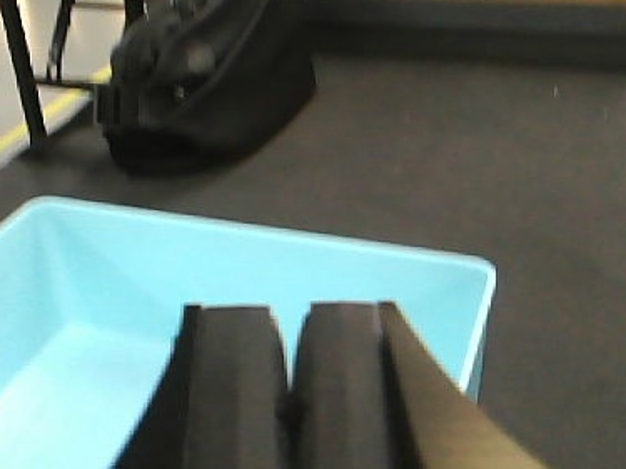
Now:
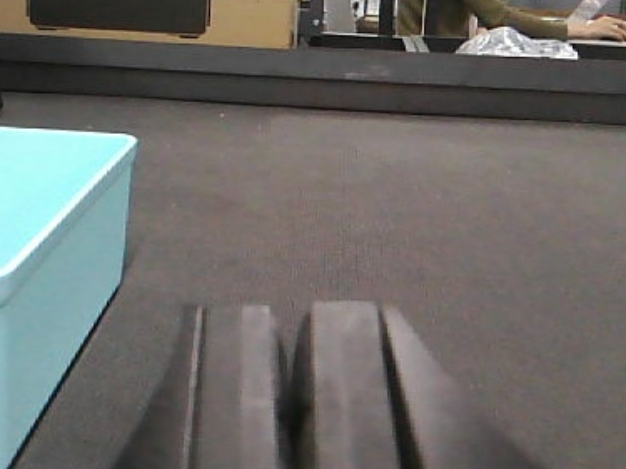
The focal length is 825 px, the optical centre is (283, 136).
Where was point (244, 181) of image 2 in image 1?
[598, 221]
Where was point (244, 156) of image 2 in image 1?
[593, 171]
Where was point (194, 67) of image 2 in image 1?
[521, 26]
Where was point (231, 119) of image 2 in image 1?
[569, 99]
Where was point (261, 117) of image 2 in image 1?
[606, 95]
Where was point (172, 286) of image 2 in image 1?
[534, 424]
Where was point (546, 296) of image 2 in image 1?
out of view
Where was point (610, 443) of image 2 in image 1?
out of view
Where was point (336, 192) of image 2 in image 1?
out of view
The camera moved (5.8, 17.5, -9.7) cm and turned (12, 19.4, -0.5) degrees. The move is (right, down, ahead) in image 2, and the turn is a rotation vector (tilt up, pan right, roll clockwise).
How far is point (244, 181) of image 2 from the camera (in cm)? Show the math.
Same point in image 1: (598, 221)
Lens distortion: small
Corrected for the turn = (598, 221) rotated by (-12, -19.4, 0.5) degrees = (309, 393)
Disparity in y = 393 - 181 = 212 px
Pixels from centre = 393 - 136 = 257 px
Depth = (focal length × move down - pixels from centre × move ahead) / disparity = (825 × 17.5 - 257 × (-9.7)) / 212 = (14437.5 - (-2492.9)) / 212 = 16930.4 / 212 = 79.9 cm
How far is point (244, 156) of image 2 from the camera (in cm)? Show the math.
Same point in image 1: (593, 171)
Lens distortion: small
Corrected for the turn = (593, 171) rotated by (-12, -19.4, 0.5) degrees = (303, 343)
Disparity in y = 343 - 156 = 187 px
Pixels from centre = 343 - 136 = 207 px
Depth = (focal length × move down - pixels from centre × move ahead) / disparity = (825 × 17.5 - 207 × (-9.7)) / 187 = (14437.5 - (-2007.9)) / 187 = 16445.4 / 187 = 87.9 cm
